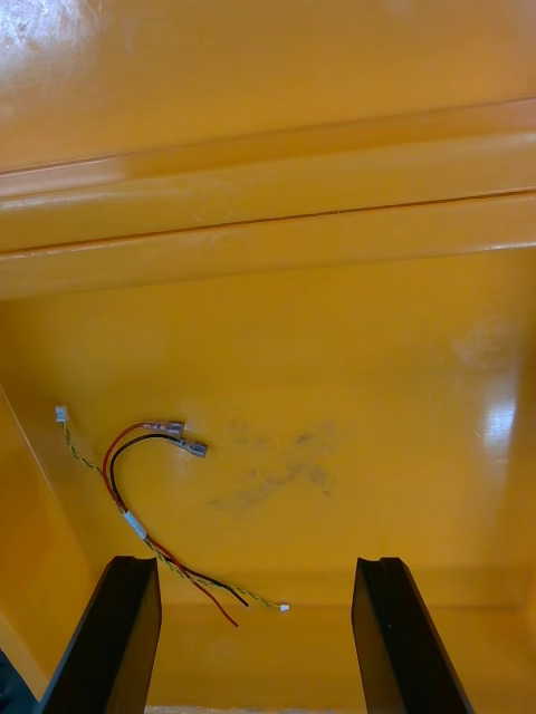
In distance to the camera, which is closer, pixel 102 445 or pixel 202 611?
pixel 102 445

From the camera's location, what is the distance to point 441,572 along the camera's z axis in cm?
28.5

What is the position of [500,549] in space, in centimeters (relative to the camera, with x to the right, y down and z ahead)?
(15.1, 12.0, 27.1)

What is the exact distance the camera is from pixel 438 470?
243mm

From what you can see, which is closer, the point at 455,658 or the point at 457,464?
the point at 457,464

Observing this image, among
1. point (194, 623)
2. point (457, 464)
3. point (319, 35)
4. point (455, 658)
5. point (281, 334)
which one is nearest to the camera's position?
point (319, 35)

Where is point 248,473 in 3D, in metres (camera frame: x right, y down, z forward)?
(-0.006, 0.068, 0.255)

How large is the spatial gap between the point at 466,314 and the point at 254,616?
256 millimetres

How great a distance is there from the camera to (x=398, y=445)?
237 mm

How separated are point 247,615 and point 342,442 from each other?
6.64 inches

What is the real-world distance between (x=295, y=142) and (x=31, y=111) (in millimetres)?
105

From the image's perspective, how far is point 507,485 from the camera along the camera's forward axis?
0.807ft

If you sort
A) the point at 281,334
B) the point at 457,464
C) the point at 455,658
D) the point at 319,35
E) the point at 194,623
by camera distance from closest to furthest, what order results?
the point at 319,35 → the point at 281,334 → the point at 457,464 → the point at 455,658 → the point at 194,623

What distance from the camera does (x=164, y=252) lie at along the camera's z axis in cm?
12.9

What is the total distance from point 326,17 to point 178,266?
0.104 m

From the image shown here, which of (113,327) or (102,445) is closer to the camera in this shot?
(113,327)

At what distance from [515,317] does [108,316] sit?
189 millimetres

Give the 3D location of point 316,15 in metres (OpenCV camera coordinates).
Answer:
(0.020, -0.118, 0.150)

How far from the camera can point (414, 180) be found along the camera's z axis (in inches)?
4.50

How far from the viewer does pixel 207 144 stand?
0.172 m

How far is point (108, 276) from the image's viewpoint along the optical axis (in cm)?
13.4

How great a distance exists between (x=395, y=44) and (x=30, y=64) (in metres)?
0.134

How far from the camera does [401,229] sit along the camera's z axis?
12.0cm
